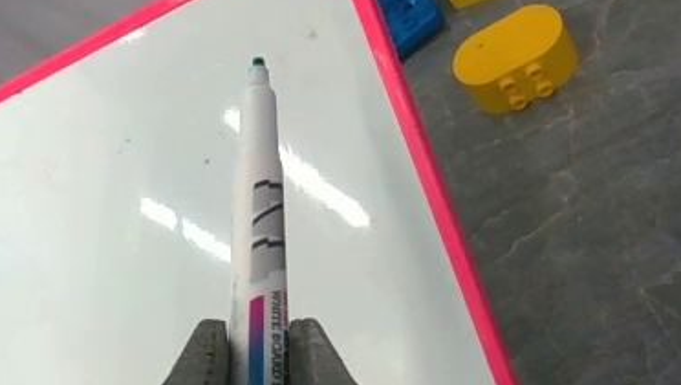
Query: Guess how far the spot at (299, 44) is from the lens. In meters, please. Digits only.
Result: 0.251
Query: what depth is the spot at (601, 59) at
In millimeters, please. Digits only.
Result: 457
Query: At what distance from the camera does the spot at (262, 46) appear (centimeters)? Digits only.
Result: 25.5
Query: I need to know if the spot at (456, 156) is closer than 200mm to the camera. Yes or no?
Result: no
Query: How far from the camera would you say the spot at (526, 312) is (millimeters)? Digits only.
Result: 407
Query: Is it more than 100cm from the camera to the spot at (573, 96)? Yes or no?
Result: no
